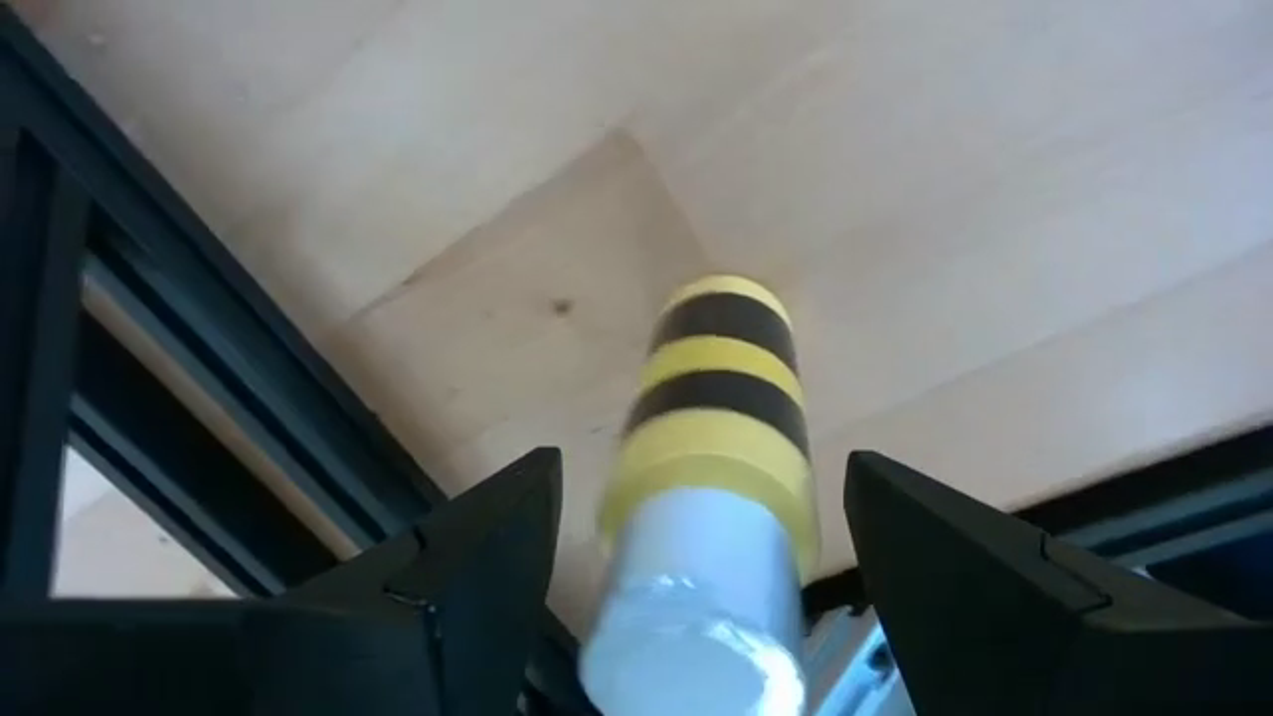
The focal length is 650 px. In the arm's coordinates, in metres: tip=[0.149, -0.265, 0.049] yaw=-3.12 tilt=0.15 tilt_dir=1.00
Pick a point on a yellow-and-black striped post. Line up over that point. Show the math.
Yellow-and-black striped post: pixel (715, 406)
Spot straight below the gripper: (702, 476)
Error right in the picture ≈ 0.001 m
Error up in the picture ≈ 0.018 m
Picture right, in the arm's axes = (cos(yaw), sin(yaw)) = (cos(-3.12), sin(-3.12)) = (-1.000, -0.022)
Picture up, in the arm's axes = (-sin(yaw), cos(yaw)) = (0.022, -1.000)
Move = error right × picture right + error up × picture up = 0.001 × (-1.000, -0.022) + 0.018 × (0.022, -1.000) = (-0.001, -0.018) m
New position = tip + move = (0.149, -0.265) + (-0.001, -0.018) = (0.148, -0.283) m
Length of the move = √((-0.001)² + (-0.018)²) = 0.018 m
Lined up before the move (within 0.02 m)? 0.018 < 0.02, so yes
